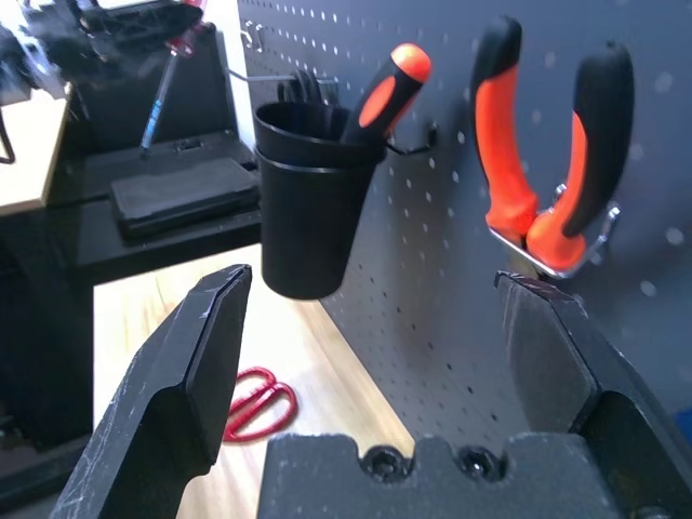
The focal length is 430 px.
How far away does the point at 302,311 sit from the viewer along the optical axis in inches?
23.20

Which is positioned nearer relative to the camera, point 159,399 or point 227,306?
point 159,399

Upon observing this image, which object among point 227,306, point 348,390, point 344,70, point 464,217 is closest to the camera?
point 227,306

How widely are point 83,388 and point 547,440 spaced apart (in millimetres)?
1174

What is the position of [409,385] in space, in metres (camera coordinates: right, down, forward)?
(0.066, 0.120, 0.403)

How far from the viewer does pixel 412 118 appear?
0.29m

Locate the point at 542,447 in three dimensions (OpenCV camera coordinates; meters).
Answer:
(0.030, 0.028, 0.062)

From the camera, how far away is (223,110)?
1.53 metres

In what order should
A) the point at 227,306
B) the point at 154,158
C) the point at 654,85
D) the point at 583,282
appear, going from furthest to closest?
the point at 154,158, the point at 583,282, the point at 654,85, the point at 227,306

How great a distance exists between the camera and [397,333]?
0.40 meters

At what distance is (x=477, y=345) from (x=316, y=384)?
0.25 m

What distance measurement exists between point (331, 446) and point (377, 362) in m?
0.41

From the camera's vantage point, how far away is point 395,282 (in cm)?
37.7

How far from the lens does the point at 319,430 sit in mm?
437

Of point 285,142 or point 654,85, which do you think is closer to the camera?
point 654,85

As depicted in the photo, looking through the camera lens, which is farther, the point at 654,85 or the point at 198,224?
the point at 198,224

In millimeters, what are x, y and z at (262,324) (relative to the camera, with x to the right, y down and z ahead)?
(-102, 90, 571)

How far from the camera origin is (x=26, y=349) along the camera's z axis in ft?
2.96

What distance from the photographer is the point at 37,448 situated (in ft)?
3.40

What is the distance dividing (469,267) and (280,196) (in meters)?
0.13

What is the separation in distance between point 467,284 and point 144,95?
1412 mm

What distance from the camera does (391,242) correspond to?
0.36 m

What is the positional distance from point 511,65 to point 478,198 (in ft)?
0.37
